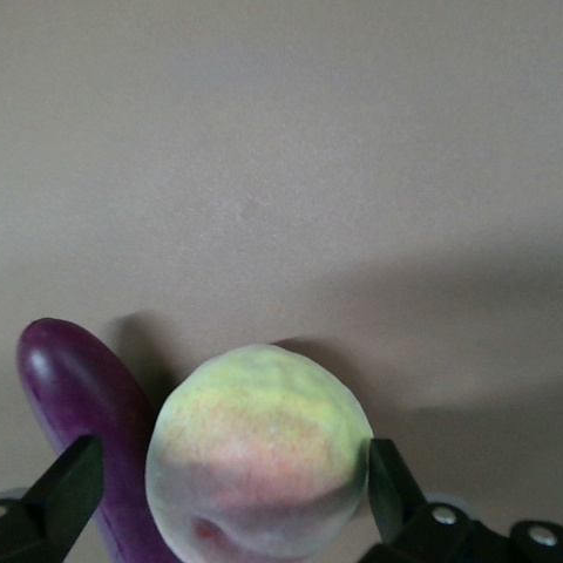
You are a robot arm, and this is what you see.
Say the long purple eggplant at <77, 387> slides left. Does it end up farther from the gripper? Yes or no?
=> Yes
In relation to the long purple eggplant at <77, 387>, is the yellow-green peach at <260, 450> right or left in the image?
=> Right
